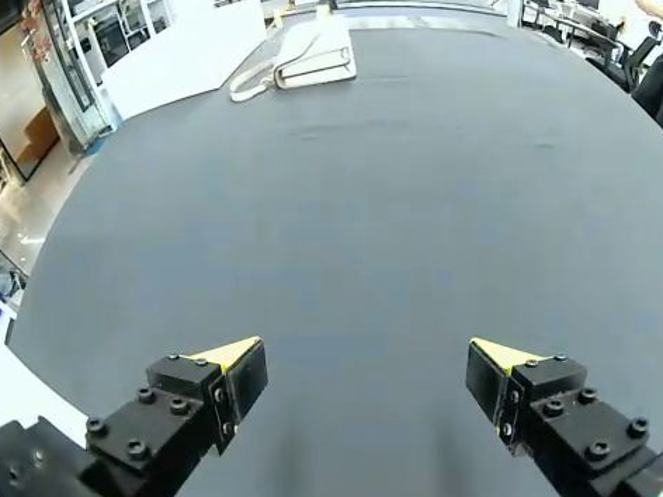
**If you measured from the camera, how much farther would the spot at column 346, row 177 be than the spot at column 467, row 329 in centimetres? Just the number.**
10.9

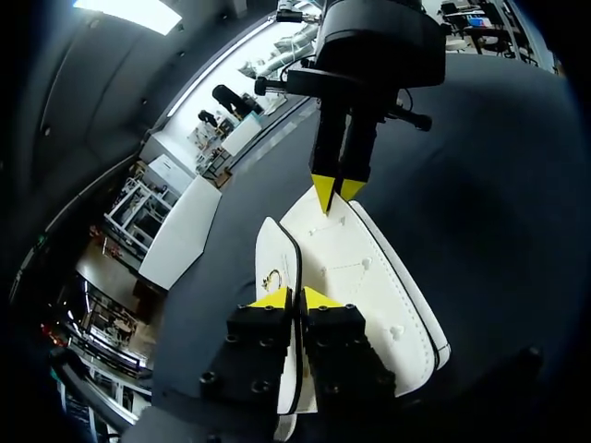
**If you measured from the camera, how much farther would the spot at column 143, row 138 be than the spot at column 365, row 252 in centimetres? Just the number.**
361.9

